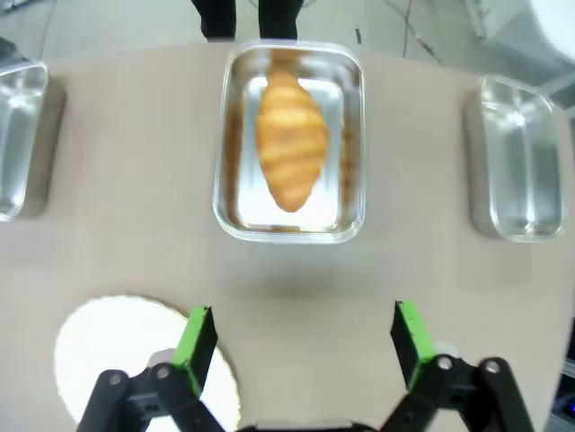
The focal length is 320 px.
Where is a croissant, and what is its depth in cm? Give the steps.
Location: (289, 151)
Edge pixels: (256, 140), (327, 140)
Apparent size = 327 - 256 = 71 px
True size ≈ 6.5 cm
Depth = focal length · true size / apparent size = 320 · 6.5 / 71 = 29.3 cm
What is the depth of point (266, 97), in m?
0.290
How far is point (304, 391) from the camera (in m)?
0.312
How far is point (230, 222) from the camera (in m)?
0.282
